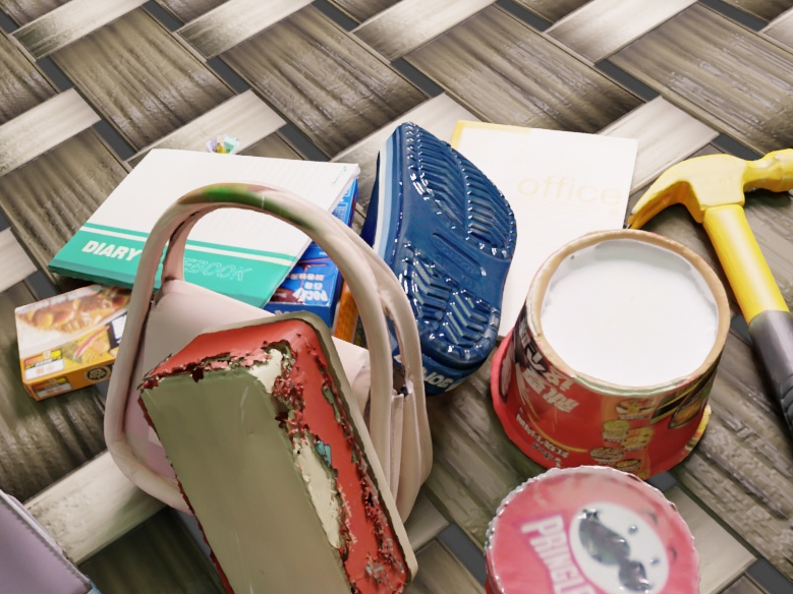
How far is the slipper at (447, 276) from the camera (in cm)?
63.7
